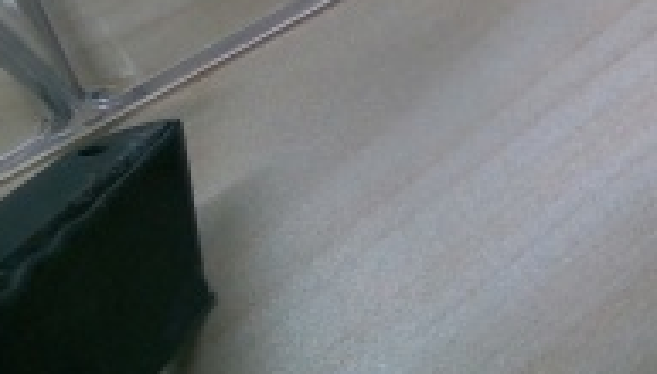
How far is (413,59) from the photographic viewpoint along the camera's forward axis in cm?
10.9

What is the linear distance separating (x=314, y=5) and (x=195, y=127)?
2.6cm

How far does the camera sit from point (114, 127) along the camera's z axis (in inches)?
4.48

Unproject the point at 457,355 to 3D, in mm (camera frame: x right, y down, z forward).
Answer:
(16, 21, 93)

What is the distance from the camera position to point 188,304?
0.093 m

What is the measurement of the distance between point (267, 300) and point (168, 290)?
0.060ft

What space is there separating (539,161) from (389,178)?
21 mm

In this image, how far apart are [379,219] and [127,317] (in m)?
0.035

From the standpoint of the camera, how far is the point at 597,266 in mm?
93

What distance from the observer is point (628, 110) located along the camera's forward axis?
0.099 m

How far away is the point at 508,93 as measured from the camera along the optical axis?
104mm

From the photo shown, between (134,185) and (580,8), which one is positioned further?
(580,8)

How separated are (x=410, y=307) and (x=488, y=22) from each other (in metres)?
0.044

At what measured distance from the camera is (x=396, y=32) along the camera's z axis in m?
0.111

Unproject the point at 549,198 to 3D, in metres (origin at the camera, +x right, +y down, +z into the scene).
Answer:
(0.030, 0.002, 0.097)

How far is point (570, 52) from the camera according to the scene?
0.341 feet

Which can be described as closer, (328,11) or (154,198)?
(154,198)

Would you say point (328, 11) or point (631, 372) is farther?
point (328, 11)

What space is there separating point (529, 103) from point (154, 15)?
60 mm

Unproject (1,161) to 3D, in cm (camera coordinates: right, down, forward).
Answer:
(-4.5, -0.4, 11.5)

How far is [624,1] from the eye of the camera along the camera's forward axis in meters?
0.105
